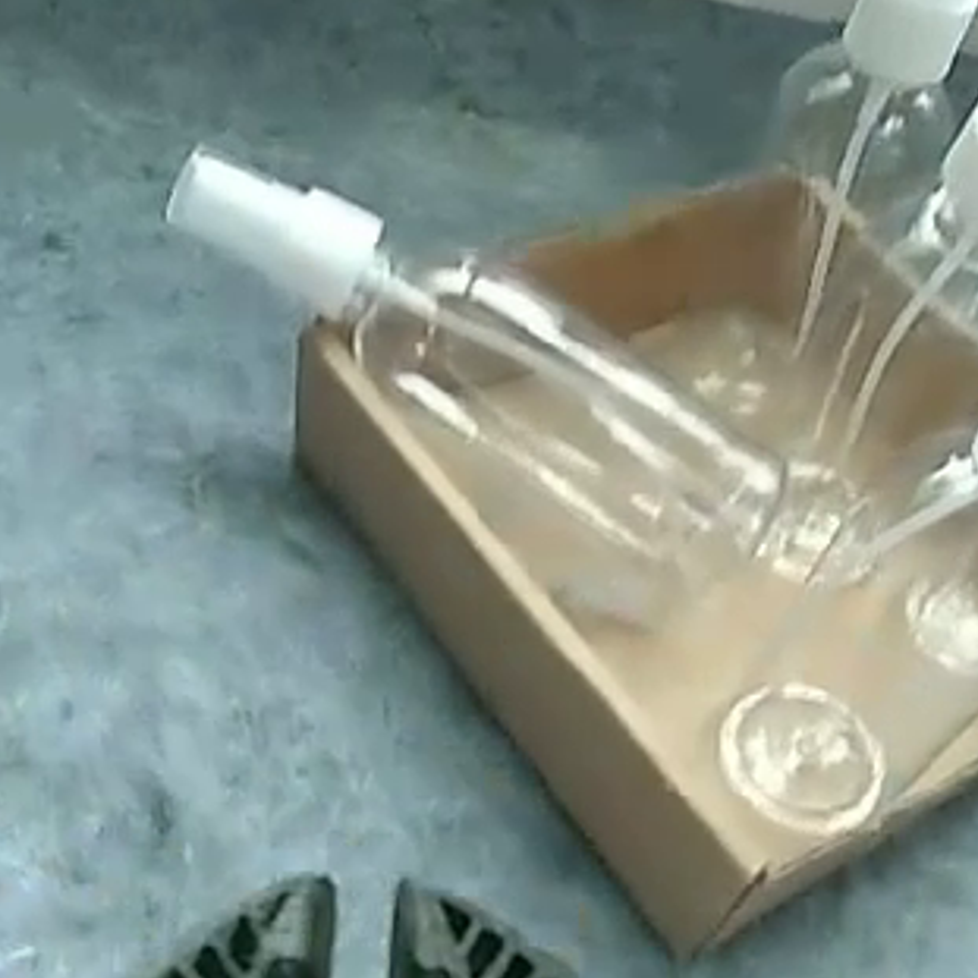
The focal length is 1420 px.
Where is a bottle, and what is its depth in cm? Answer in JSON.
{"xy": [605, 479], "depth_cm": 33.5}
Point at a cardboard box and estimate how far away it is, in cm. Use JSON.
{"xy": [611, 709], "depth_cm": 25.8}
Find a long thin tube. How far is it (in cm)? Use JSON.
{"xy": [878, 92], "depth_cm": 29.7}
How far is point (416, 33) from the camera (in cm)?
43.9
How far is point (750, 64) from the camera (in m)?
0.46
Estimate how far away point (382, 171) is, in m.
0.40
